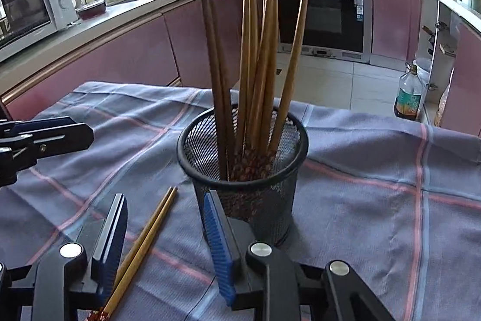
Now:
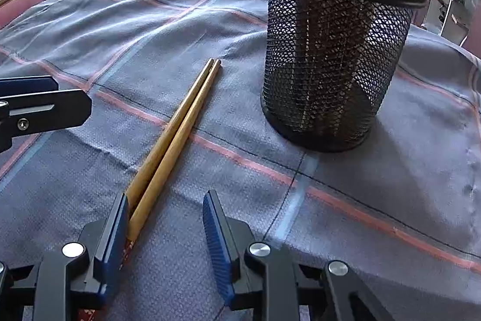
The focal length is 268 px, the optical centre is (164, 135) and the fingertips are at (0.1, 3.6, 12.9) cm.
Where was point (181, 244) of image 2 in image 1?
[138, 317]
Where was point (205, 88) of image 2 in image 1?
[163, 211]
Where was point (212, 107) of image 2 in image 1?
[166, 228]
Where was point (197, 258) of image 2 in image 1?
out of view
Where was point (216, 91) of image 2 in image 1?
[170, 215]
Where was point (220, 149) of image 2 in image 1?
[168, 259]
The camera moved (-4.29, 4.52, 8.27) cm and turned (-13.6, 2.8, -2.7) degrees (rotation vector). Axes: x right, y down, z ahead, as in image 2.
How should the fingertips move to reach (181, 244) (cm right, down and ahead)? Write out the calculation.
Same point in image 1: (138, 317)
Lens distortion: too large to triangulate
Depth by eye ≈ 11.7 cm
Right of the camera ≈ 0.8 cm
Down from the camera ≈ 5.1 cm
Offset = (right, down, depth) - fingertips = (0.8, 5.1, 11.7) - (0.1, 3.6, 12.9) = (0.7, 1.5, -1.2) cm
Is that point where the fingertips would close? maybe
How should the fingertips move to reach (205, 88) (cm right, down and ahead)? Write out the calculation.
Same point in image 1: (163, 211)
Lens distortion: small
Corrected for the turn = (163, 211) rotated by (13.6, -2.8, 2.7) degrees = (148, 145)
Shift in x = 148 - 205 = -57 px
Pixels from centre = 148 - 164 = -16 px
Depth = (focal length × move right - pixels from centre × move ahead) / shift = (268 × (-4.29) - (-16) × 8.27) / (-57) = (-1149.72 - (-132.32)) / (-57) = -1017.4 / (-57) = 17.8 cm
Right of the camera = (x - centre x) × depth / focal length = (205 - 164) × 17.8 / 268 = 2.7 cm
Down from the camera = (y - centre y) × depth / focal length = (88 - 135) × 17.8 / 268 = -3.1 cm
Offset = (right, down, depth) - fingertips = (2.7, -3.1, 17.8) - (0.1, 3.6, 12.9) = (2.6, -6.7, 4.9) cm
Is that point where the fingertips would close? no
